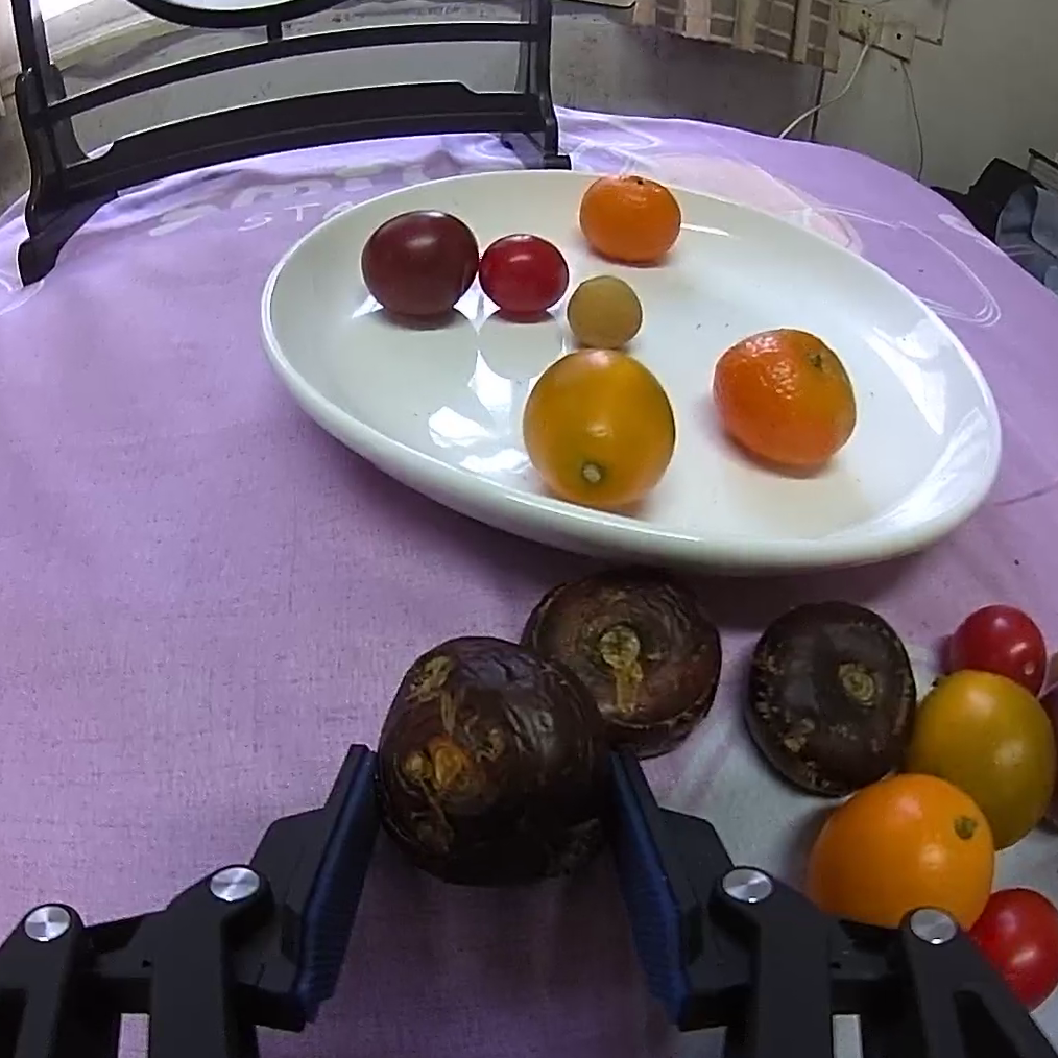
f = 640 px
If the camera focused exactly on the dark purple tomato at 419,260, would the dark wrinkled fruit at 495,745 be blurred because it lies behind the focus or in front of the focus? In front of the focus.
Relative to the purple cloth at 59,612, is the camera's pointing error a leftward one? No.
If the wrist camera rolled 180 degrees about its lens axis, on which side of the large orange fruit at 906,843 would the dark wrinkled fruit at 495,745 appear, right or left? Right.
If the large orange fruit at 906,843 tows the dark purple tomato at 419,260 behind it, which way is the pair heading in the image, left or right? Right.
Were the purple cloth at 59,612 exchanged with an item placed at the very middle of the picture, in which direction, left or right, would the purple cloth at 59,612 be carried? Right.
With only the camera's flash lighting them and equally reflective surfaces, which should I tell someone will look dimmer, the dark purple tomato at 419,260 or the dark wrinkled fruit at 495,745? The dark purple tomato.
